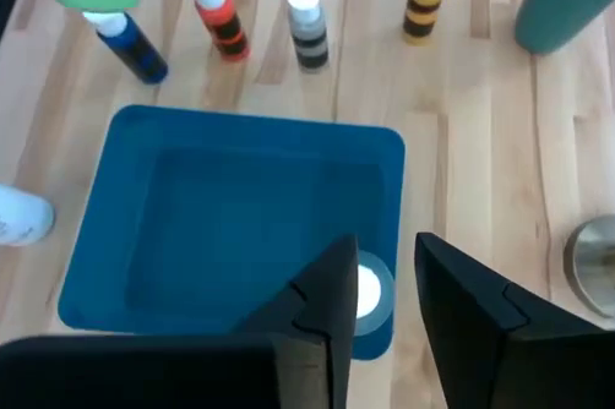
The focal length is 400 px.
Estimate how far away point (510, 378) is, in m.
0.056
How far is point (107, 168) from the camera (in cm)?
32.7
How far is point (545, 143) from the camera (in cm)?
41.1
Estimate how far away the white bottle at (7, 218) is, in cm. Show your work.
Physical size: about 5.0 cm
Edge pixels: (4, 243), (11, 187)
Size in the image = sqrt((11 - 4)^2 + (243 - 187)^2) = 56 px
Distance = focal length * physical size / size in the image = 400 * 5.0 / 56 = 35.7 cm
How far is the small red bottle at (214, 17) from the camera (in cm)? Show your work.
Physical size: about 3.2 cm
Edge pixels: (203, 23), (234, 7)
Size in the image = sqrt((234 - 203)^2 + (23 - 7)^2) = 35 px
Distance = focal length * physical size / size in the image = 400 * 3.2 / 35 = 36.6 cm
